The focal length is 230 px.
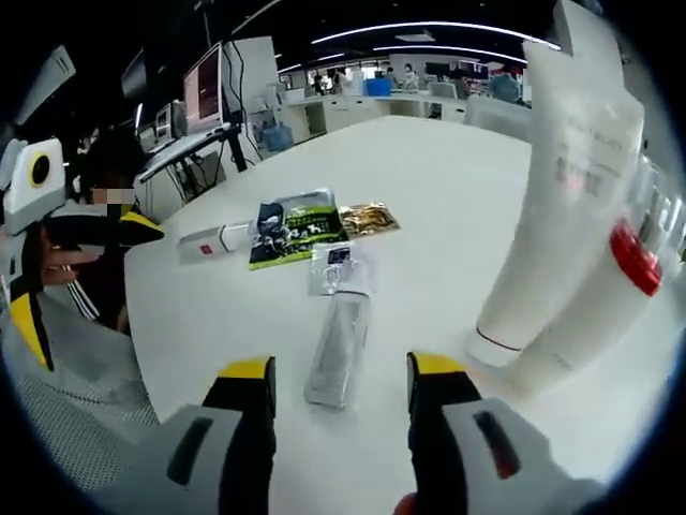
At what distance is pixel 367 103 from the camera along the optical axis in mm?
2111

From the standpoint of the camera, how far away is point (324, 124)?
10.600 feet

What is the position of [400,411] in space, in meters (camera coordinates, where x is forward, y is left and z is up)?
(0.118, -0.039, -0.101)

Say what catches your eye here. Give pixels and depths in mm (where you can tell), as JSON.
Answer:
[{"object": "red cap", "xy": [636, 259]}, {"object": "small clear packet", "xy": [338, 268]}, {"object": "tall white tube", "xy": [552, 204]}, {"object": "flat tube", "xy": [220, 241], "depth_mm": 251}, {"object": "clear bottle", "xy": [338, 349]}, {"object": "sachets", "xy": [306, 227], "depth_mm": 275}]

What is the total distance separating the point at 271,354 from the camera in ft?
0.53

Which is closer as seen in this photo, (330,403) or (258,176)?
(330,403)

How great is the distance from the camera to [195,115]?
48.6 cm

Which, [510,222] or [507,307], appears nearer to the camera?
[507,307]

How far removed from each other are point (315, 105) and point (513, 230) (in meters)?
3.71

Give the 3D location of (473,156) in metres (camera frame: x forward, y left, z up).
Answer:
(0.426, -0.311, 0.237)

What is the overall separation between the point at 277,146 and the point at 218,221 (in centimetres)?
328.7

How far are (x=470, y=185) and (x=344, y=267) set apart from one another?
28.0 cm

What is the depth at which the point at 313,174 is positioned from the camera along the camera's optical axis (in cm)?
41.1

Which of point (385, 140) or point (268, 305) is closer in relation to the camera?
point (268, 305)

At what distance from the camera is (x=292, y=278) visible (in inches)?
8.65

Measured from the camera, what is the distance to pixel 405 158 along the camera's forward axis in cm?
42.7

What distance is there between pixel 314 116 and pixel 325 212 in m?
3.68

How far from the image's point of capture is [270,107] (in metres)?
3.02
